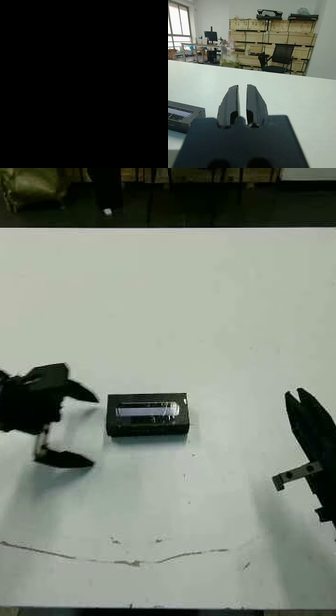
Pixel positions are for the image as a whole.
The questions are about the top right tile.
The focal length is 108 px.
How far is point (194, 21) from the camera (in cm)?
474.9
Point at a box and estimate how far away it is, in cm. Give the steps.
Location: (173, 115)
Endpoints: (169, 129), (176, 102)
Apparent span = sqrt((176 - 169)^2 + (129 - 102)^2) = 28 px
Real span ≈ 6.1 cm
Depth = focal length * real span / apparent span = 108 * 6.1 / 28 = 23.5 cm
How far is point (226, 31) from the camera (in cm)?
416.3
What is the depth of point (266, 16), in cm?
262.1
